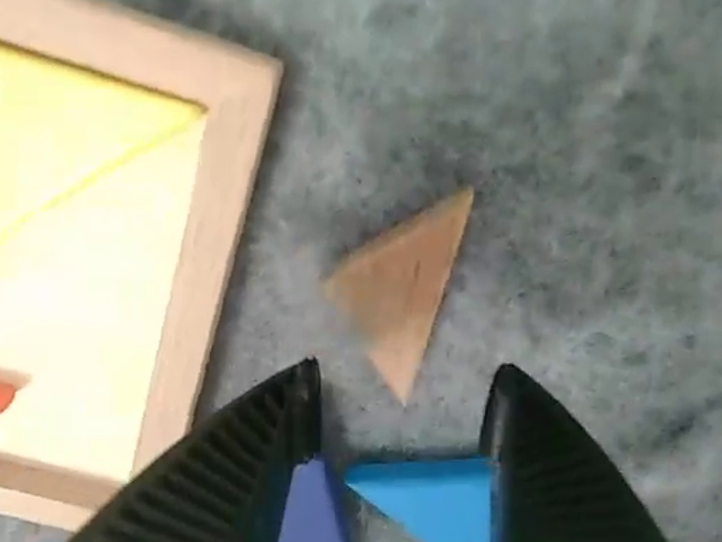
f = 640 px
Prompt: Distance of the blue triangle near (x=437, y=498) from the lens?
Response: ~0.149 m

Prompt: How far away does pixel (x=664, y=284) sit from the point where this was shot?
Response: ~0.131 m

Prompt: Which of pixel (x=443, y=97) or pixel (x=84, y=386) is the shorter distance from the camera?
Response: pixel (x=443, y=97)

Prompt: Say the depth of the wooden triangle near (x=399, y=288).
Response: ~0.128 m

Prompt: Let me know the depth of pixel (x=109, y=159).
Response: ~0.117 m

